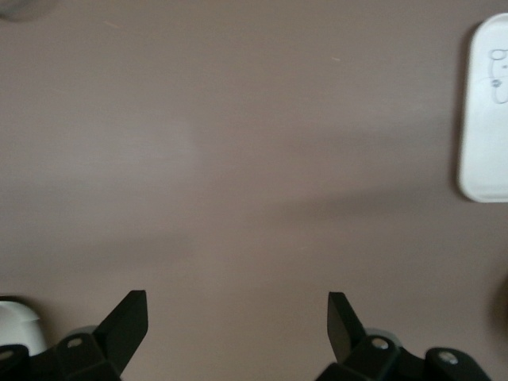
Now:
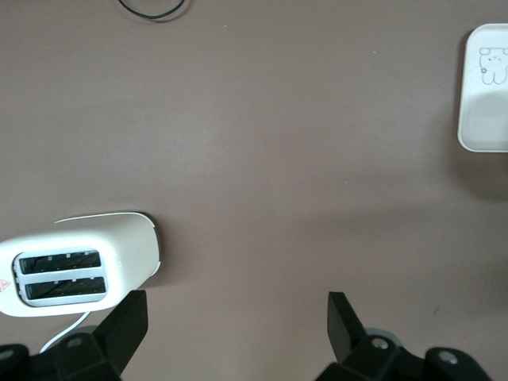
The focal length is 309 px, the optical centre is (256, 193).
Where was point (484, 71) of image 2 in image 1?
[497, 83]
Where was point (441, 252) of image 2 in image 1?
[434, 335]
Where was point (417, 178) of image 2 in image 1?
[400, 238]
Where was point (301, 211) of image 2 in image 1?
[238, 288]
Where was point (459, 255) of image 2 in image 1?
[459, 340]
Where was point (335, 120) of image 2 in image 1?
[282, 159]
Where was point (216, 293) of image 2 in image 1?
out of view
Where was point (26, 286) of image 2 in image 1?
out of view
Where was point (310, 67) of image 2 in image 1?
[242, 80]
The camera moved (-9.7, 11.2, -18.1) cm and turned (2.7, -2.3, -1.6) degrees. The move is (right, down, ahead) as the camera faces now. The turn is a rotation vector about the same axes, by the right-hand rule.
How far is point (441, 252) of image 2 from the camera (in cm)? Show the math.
Same point in image 1: (434, 335)
Lens distortion: small
Corrected for the turn = (434, 335) rotated by (-2.7, 2.3, 1.6) degrees = (451, 362)
Disparity in y = 362 - 252 = 110 px
Pixels from centre = 362 - 193 = 169 px
Depth = (focal length * move down - pixels from centre * move ahead) / disparity = (309 * 11.2 - 169 * (-18.1)) / 110 = (3460.8 - (-3058.9)) / 110 = 6519.7 / 110 = 59.3 cm
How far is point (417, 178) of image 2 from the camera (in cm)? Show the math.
Same point in image 1: (400, 238)
Lens distortion: small
Corrected for the turn = (400, 238) rotated by (-2.7, 2.3, 1.6) degrees = (415, 258)
Disparity in y = 258 - 178 = 80 px
Pixels from centre = 258 - 193 = 65 px
Depth = (focal length * move down - pixels from centre * move ahead) / disparity = (309 * 11.2 - 65 * (-18.1)) / 80 = (3460.8 - (-1176.5)) / 80 = 4637.3 / 80 = 58.0 cm
